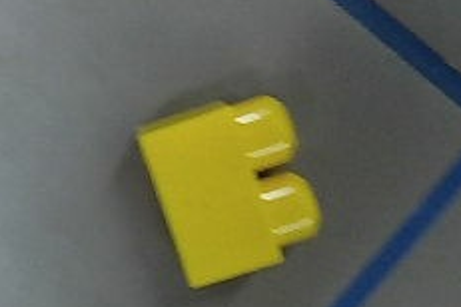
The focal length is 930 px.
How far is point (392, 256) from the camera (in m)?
0.38
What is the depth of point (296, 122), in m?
0.37
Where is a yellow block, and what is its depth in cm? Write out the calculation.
Location: (234, 214)
Edges: (206, 107), (259, 268)
Size in the image = sqrt((259 - 206)**2 + (268 - 107)**2) = 169 px
Actual size ~ 6.4 cm
Distance = focal length * actual size / size in the image = 930 * 6.4 / 169 = 35.2 cm
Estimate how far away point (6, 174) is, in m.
0.38
